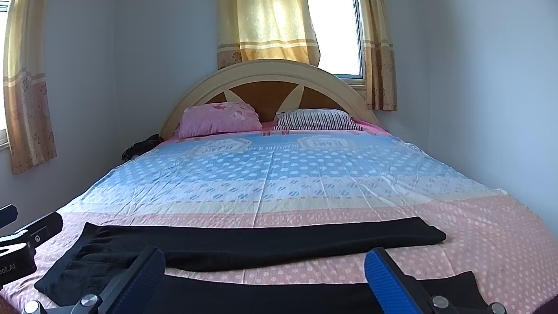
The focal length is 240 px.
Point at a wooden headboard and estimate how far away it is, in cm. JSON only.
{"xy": [275, 86], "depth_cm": 190.3}
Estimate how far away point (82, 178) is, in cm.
154.1
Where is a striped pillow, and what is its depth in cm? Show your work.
Position in the image: (303, 118)
Endpoints: (277, 119), (352, 119)
Size in pixels = 352 - 277 = 75 px
Actual size ~ 54.4 cm
Distance = focal length * actual size / size in pixels = 240 * 54.4 / 75 = 174.1 cm
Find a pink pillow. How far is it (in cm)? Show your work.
Position in the image: (212, 118)
Endpoints: (180, 122), (257, 115)
Size in pixels = sqrt((257 - 180)**2 + (122 - 115)**2) = 77 px
Actual size ~ 56.0 cm
Distance = focal length * actual size / size in pixels = 240 * 56.0 / 77 = 174.5 cm
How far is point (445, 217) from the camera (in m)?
0.471
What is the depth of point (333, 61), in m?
1.937
